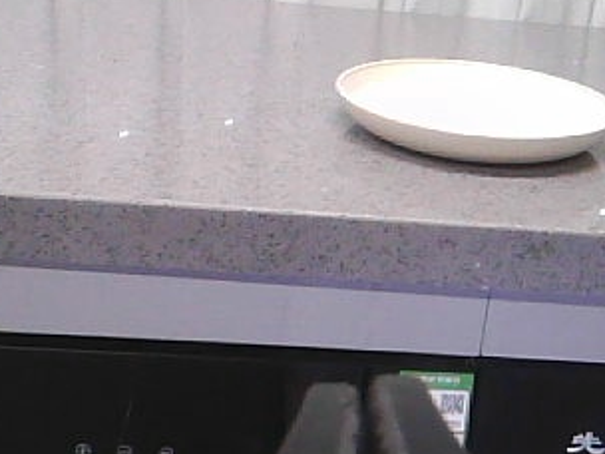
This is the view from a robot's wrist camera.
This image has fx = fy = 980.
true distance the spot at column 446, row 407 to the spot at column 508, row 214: 126 millimeters
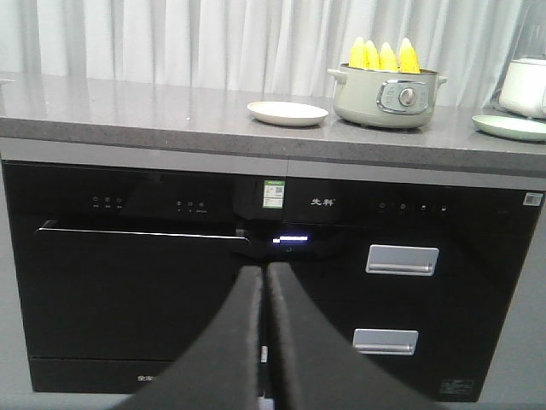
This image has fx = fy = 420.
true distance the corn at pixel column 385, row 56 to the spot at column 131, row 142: 689 millimeters
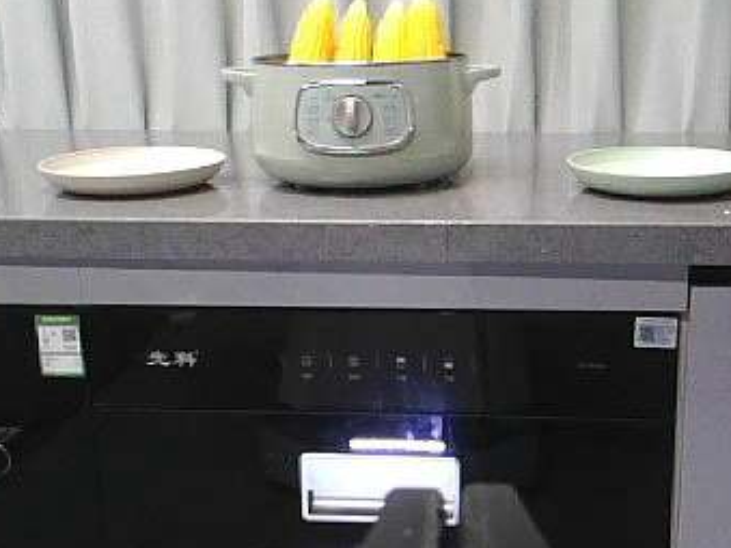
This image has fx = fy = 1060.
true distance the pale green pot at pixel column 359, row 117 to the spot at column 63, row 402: 419 millimeters
